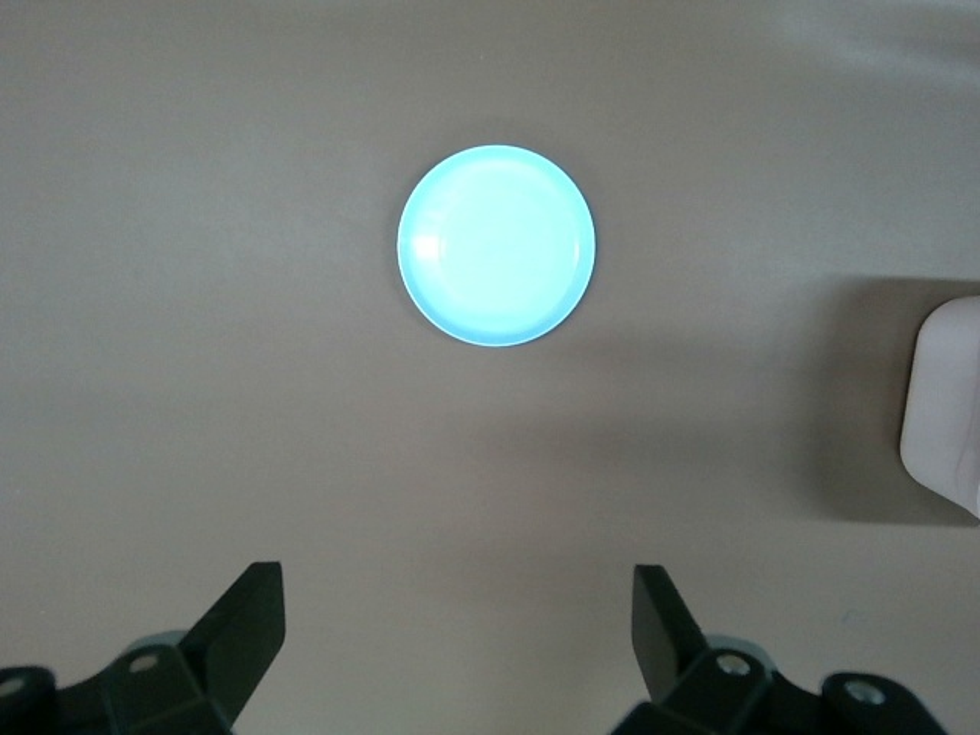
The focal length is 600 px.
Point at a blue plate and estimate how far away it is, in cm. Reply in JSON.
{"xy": [496, 244], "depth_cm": 56.7}
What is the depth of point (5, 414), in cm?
58.6
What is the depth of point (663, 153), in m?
0.564
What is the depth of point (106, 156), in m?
0.552
